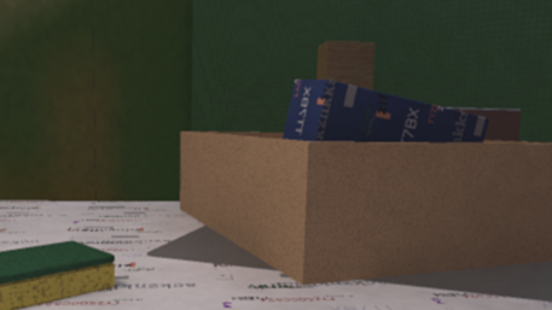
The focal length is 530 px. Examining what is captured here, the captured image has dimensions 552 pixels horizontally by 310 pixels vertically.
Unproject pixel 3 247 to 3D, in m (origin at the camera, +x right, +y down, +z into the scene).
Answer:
(-0.286, 0.097, 0.526)

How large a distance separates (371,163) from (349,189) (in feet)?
0.099

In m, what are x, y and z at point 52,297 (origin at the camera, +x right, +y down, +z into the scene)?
(-0.165, 0.105, 0.372)

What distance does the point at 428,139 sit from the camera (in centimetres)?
56.5

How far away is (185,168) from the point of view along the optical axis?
774 millimetres

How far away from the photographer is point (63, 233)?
1.991 feet

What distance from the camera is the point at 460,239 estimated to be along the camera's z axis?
51.1cm

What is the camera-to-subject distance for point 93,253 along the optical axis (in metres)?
0.413

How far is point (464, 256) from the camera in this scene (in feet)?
1.688

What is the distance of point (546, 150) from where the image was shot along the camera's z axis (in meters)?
0.548

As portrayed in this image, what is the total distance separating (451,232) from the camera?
0.505m
